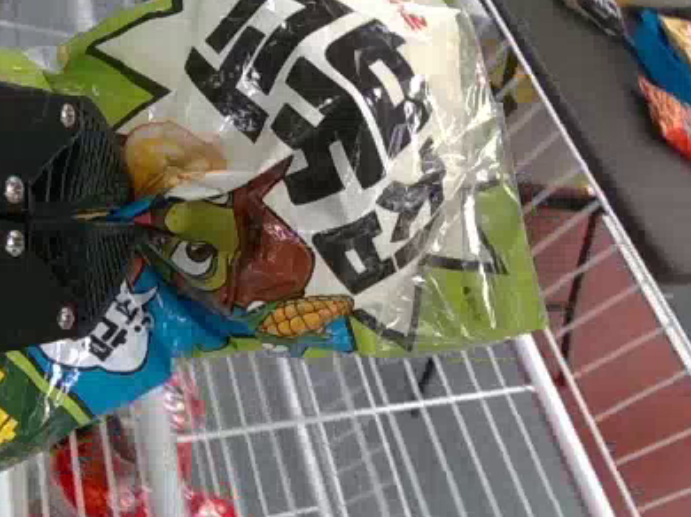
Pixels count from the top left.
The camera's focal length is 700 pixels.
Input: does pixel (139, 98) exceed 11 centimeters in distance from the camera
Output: Yes
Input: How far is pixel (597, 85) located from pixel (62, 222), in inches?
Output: 50.3
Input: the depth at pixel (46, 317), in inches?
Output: 5.9
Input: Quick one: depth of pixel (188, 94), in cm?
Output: 18.8
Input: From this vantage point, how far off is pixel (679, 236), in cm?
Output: 109.7
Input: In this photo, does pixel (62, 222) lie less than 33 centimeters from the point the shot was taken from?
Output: Yes
